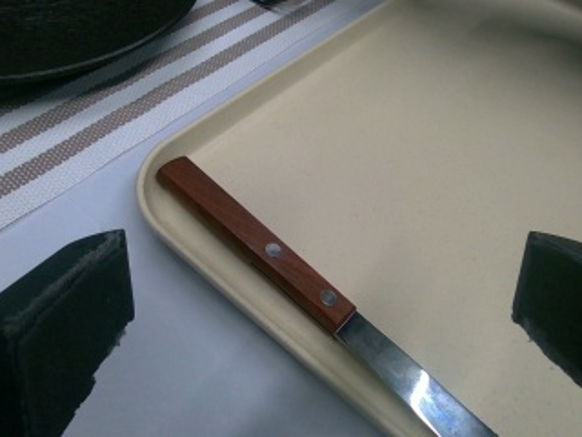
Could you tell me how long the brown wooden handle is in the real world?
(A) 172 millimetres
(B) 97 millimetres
B
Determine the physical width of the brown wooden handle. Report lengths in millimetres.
12 millimetres
